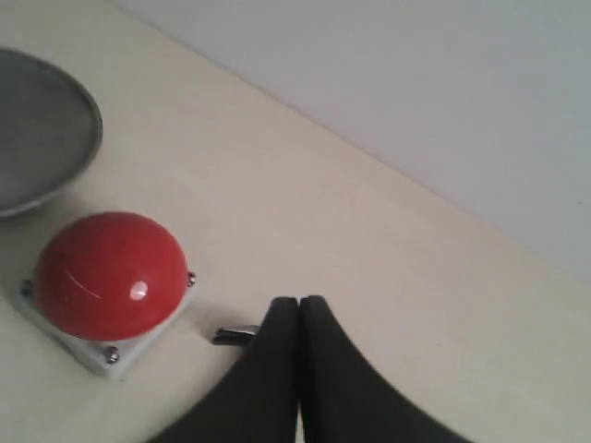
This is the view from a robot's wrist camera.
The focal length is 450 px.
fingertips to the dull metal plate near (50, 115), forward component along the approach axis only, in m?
0.332 meters
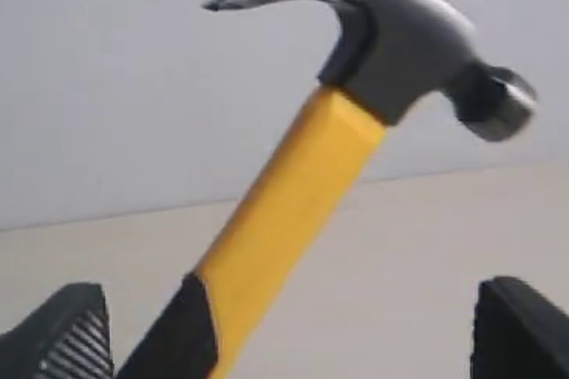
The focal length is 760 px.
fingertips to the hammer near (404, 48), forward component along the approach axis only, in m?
0.163 meters
